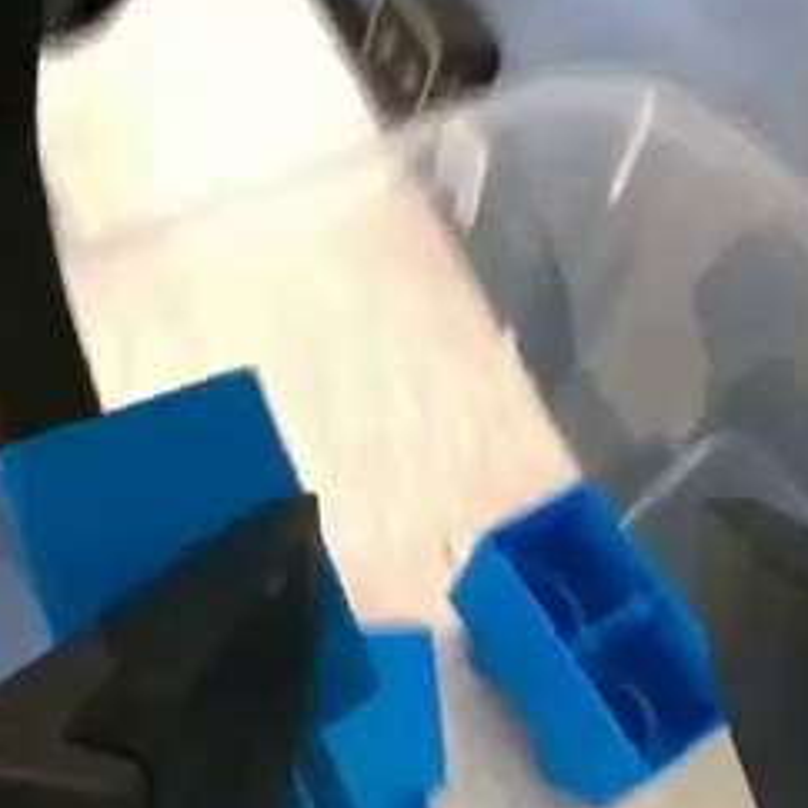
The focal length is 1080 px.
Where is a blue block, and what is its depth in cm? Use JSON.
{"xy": [579, 622], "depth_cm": 24.6}
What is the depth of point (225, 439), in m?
0.106
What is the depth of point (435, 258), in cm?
37.2
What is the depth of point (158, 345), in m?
0.336
